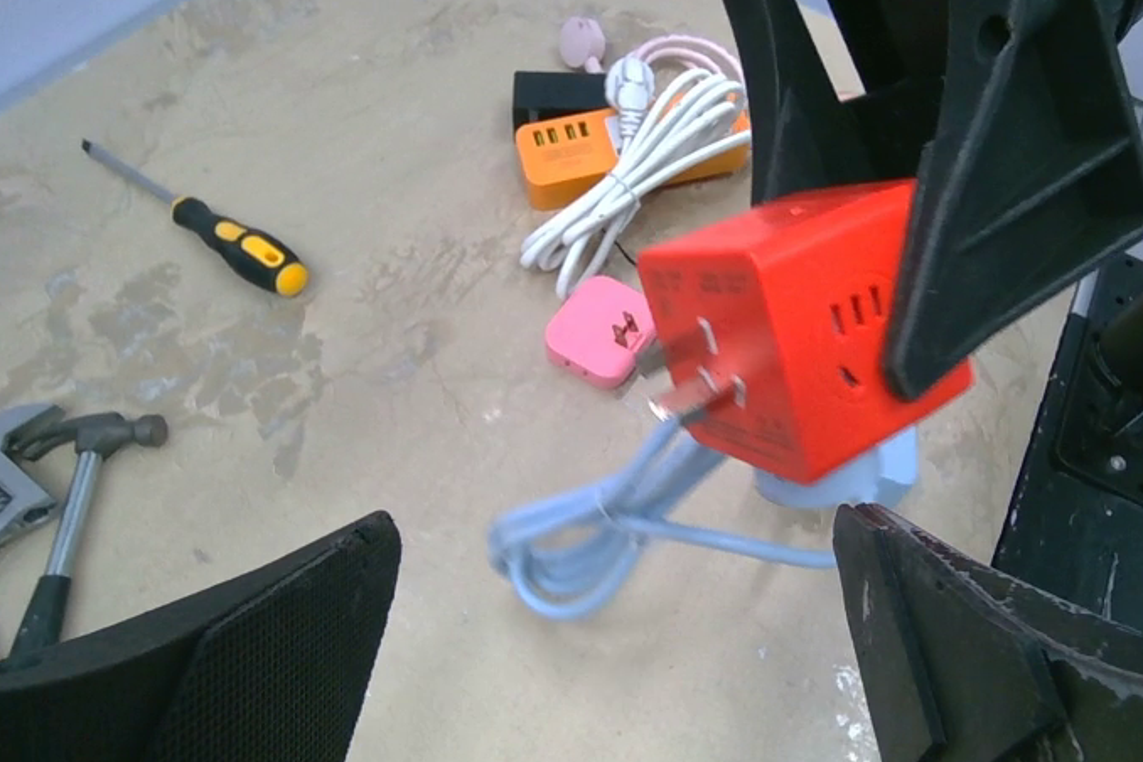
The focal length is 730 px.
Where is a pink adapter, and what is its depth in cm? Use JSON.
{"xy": [602, 326], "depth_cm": 43.9}
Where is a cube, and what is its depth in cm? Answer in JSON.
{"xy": [801, 317], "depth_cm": 15.7}
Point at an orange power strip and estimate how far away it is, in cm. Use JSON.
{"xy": [590, 147], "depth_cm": 48.2}
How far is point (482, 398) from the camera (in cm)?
42.6
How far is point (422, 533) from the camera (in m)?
0.38
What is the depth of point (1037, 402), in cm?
47.3
